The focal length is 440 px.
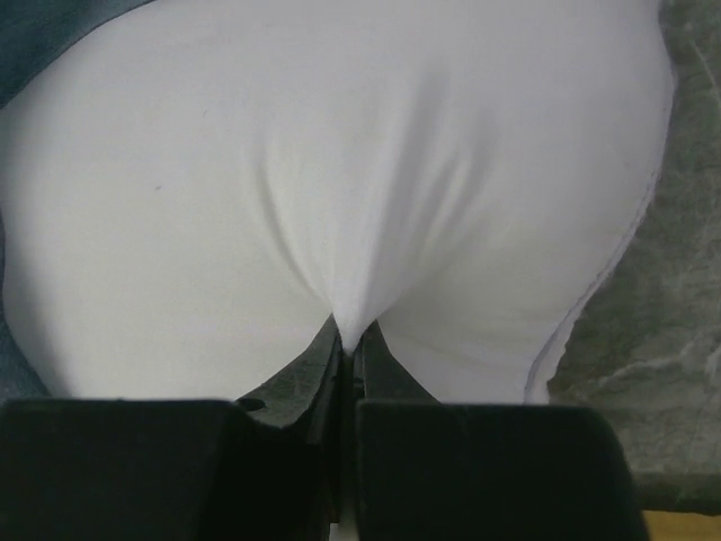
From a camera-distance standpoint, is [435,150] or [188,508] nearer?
[188,508]

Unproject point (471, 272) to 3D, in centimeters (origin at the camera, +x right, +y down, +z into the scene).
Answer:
(5.6, 0.2, 24.4)

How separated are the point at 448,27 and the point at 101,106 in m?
0.217

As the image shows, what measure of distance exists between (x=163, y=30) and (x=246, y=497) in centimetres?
30.4

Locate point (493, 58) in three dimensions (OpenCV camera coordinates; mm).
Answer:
(66, -112, 233)

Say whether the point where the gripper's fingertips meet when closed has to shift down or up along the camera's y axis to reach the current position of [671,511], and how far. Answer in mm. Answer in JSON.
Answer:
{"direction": "down", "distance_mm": 138}

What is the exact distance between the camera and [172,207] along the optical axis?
270mm

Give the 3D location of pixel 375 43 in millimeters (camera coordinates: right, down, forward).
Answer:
(3, -122, 239)

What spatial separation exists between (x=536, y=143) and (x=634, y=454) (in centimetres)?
21.7

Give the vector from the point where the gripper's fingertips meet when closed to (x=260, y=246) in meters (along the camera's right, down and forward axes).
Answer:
(-0.058, -0.031, 0.109)

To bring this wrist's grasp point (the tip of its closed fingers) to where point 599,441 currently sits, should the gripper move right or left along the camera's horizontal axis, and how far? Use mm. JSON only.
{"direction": "right", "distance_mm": 22}

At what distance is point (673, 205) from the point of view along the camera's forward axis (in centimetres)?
28.2

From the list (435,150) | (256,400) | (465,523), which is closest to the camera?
(465,523)

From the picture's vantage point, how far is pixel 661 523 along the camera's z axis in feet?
0.836

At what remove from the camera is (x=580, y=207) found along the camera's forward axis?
0.247m

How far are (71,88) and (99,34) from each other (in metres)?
0.039

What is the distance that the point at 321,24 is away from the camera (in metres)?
0.247

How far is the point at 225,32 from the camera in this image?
0.851ft

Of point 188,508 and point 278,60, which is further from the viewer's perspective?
point 278,60

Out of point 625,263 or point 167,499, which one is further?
point 625,263

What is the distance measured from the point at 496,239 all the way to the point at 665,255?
13.0 centimetres

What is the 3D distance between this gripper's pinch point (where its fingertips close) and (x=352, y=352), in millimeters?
42

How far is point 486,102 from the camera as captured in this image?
0.233 m

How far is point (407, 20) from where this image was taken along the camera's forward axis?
0.236 metres

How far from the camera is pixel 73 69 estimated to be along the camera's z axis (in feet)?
0.920

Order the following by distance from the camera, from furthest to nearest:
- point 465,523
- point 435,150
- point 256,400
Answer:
point 435,150, point 256,400, point 465,523

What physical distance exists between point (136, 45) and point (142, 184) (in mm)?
86
